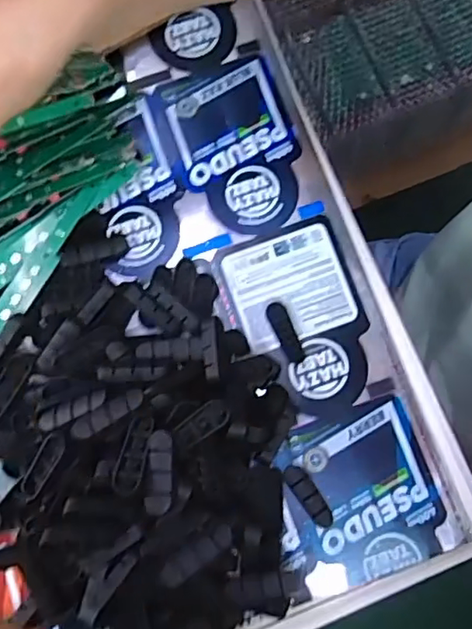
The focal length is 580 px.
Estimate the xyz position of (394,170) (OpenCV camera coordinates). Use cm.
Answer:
(26.5, -23.8, 96.2)

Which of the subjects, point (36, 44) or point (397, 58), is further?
point (397, 58)

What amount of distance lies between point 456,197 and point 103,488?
97.5 centimetres

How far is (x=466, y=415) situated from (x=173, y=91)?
1.193 ft

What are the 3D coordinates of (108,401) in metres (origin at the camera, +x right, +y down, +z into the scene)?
(-0.078, 0.054, 0.364)

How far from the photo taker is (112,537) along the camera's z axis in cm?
35.3

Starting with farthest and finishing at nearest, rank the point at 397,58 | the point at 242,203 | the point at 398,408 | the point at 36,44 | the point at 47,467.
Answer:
the point at 397,58, the point at 242,203, the point at 398,408, the point at 47,467, the point at 36,44

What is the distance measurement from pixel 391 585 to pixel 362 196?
71.7 cm

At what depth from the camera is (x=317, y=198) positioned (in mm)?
452

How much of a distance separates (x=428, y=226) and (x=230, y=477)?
2.921 ft

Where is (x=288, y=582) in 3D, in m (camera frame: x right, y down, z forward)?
(0.035, 0.176, 0.371)

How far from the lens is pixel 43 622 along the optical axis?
378mm

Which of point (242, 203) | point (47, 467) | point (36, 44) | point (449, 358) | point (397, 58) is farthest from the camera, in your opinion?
point (397, 58)

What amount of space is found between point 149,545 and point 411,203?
37.29 inches

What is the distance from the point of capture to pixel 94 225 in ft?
1.50

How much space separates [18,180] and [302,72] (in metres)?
0.58

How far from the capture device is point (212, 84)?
1.564 ft

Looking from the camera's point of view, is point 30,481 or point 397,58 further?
point 397,58

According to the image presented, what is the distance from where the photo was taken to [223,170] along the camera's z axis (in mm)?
461

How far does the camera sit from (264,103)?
472 millimetres

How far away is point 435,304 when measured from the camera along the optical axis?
549 mm

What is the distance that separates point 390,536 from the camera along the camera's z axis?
0.39 m

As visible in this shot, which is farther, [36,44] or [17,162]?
[17,162]
